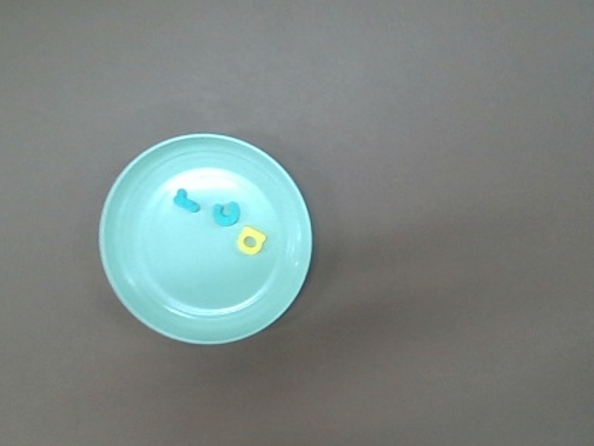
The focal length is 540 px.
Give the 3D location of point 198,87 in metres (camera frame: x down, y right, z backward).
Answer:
(-0.126, -0.093, -0.505)

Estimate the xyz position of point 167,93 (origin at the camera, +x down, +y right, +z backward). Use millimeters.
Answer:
(-121, -121, -504)

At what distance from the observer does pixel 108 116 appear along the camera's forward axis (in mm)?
503

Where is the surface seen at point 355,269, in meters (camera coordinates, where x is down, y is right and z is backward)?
(0.047, 0.057, -0.528)

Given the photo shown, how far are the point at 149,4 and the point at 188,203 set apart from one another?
0.18 m

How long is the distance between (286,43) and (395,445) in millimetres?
414

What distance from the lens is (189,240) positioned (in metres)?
0.51

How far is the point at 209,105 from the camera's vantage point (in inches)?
19.95

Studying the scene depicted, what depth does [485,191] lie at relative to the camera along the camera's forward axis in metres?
0.53

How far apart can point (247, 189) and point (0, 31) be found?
0.27 metres

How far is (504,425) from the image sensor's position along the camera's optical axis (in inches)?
21.70

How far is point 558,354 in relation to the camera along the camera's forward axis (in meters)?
0.55

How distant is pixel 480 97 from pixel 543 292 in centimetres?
20.0

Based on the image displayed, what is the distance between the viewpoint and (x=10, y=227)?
0.51 meters

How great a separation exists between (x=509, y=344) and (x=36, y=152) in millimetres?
502

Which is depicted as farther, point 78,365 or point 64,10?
point 78,365

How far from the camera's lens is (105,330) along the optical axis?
52.3 centimetres

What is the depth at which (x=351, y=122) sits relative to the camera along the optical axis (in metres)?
0.51

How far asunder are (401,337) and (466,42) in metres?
0.29

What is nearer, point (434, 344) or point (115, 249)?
point (115, 249)
